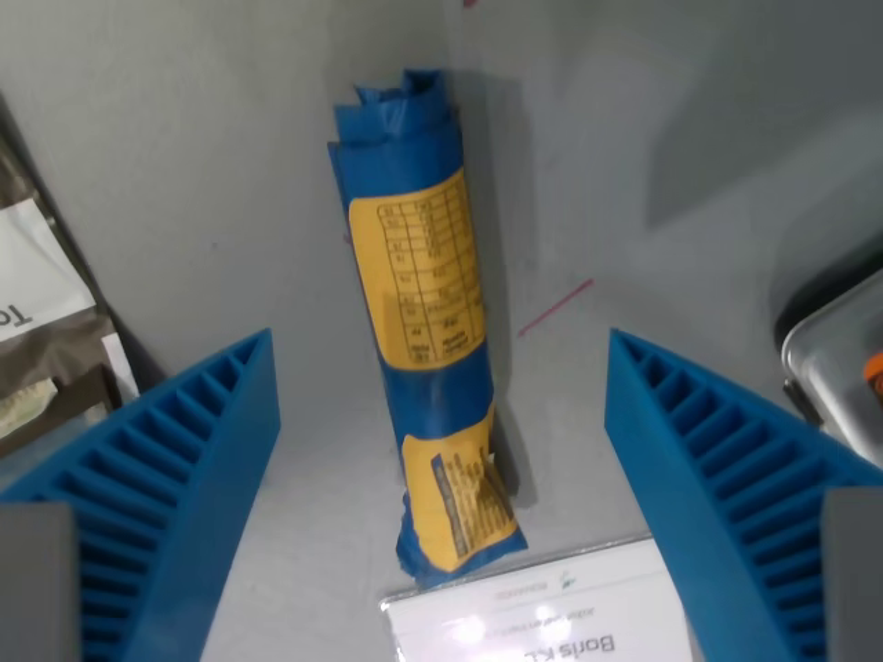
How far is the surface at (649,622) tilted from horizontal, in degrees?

2 degrees.

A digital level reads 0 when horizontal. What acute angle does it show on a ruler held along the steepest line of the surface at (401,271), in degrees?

28 degrees.

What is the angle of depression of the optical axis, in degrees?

68 degrees.

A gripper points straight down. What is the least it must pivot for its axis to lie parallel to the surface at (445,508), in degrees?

82 degrees.

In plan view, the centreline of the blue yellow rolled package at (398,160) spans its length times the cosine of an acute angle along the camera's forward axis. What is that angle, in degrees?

10 degrees.

